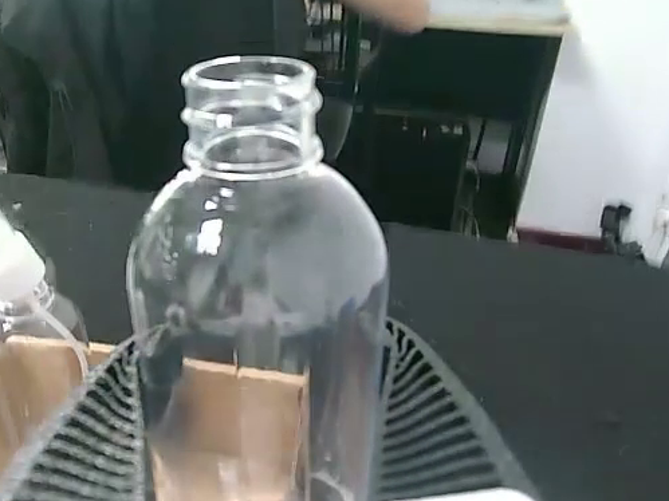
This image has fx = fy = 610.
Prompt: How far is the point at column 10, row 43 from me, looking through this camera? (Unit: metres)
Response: The camera is 0.589 metres from the point at column 10, row 43.

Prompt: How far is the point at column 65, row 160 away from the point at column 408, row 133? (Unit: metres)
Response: Roughly 1.154 metres.

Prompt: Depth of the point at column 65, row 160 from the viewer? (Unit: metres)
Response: The depth is 0.673 metres.

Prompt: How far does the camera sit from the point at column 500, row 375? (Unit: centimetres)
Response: Close to 34.3 centimetres.

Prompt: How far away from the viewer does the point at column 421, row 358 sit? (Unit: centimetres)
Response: Roughly 13.1 centimetres from the viewpoint.

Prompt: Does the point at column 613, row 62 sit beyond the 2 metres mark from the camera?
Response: nope

